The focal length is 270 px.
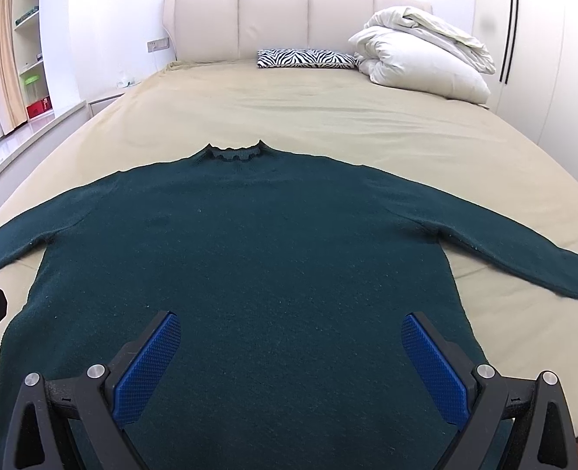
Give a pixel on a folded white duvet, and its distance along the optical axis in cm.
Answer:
(425, 52), 100.1 cm

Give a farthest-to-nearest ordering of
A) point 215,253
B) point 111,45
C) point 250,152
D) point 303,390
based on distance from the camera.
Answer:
1. point 111,45
2. point 250,152
3. point 215,253
4. point 303,390

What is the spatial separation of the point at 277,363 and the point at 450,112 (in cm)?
111.3

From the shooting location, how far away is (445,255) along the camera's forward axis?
1.030 ft

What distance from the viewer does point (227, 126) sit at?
2.014ft

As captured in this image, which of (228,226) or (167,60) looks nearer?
(228,226)

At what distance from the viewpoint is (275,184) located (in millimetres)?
428

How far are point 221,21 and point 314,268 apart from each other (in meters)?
1.996

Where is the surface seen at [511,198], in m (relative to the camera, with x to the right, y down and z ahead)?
(0.495, -0.084, 0.448)

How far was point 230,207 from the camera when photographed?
0.387 m

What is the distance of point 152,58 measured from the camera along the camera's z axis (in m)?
1.664

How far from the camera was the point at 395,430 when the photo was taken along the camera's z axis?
0.171 meters

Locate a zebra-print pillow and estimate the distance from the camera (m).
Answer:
(305, 59), 1.397 m

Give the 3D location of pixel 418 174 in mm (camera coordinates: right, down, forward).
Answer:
(254, -120, 482)

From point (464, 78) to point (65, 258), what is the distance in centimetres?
172.6

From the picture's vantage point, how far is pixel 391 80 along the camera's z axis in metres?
1.107

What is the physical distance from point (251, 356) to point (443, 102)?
1.298 meters

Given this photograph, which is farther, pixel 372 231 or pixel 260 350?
pixel 372 231

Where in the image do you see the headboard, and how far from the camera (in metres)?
[273,18], 1.449 metres

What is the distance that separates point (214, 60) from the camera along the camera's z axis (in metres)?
1.622
